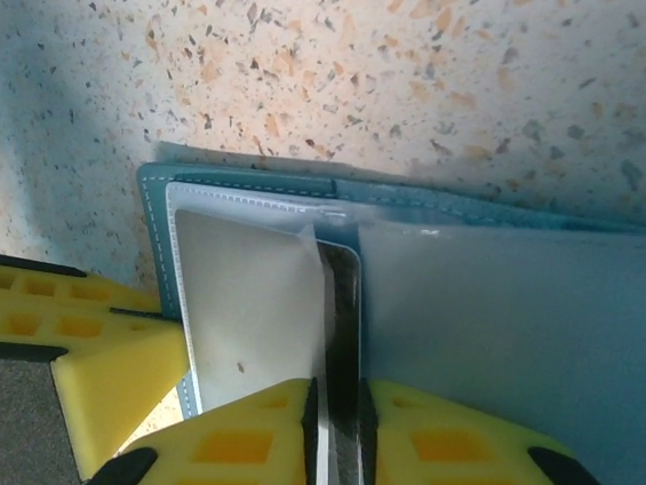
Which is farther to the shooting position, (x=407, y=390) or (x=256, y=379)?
(x=256, y=379)

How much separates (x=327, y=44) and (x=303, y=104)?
1.3cm

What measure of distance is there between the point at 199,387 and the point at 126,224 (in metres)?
0.054

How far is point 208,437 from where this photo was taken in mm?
68

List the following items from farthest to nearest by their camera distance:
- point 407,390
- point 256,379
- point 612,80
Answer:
point 256,379 → point 407,390 → point 612,80

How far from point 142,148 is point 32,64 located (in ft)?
0.177

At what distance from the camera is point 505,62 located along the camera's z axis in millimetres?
68

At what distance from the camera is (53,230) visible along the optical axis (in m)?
0.168

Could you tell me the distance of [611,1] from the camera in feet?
0.192

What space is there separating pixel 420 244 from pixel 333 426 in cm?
4.6

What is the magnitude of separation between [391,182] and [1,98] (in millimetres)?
150

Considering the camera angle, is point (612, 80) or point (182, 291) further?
point (182, 291)

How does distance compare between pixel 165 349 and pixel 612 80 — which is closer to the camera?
pixel 612 80

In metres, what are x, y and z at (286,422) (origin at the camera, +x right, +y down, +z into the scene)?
(-0.006, 0.028, 0.070)

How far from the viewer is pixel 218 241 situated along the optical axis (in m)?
0.105

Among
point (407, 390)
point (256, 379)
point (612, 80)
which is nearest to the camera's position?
point (612, 80)

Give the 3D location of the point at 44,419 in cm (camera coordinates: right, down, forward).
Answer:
(-6.1, 3.9, 9.9)

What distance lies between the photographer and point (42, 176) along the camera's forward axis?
159 millimetres

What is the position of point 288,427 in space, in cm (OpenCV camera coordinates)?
(-0.5, 2.8, 6.9)

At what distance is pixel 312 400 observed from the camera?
8.3 centimetres

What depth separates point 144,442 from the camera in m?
0.066

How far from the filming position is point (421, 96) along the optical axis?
0.252 feet

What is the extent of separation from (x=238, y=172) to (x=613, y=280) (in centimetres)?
7.7
